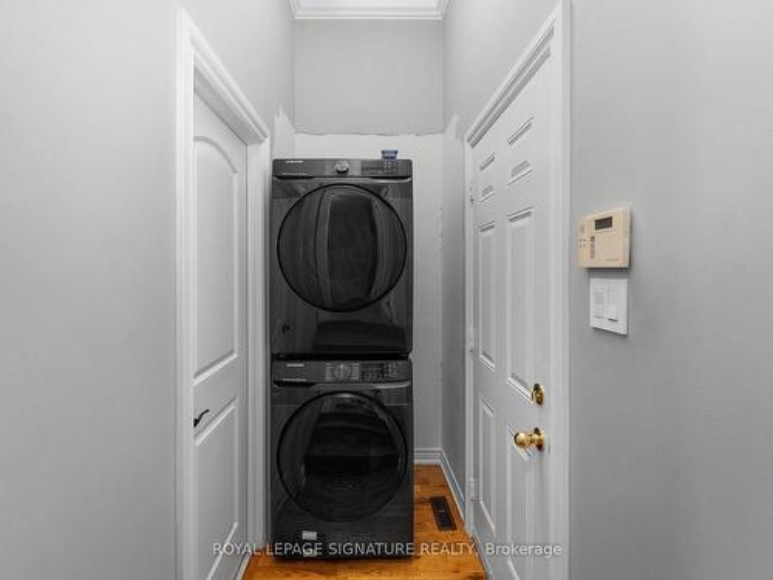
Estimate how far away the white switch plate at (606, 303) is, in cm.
99.0
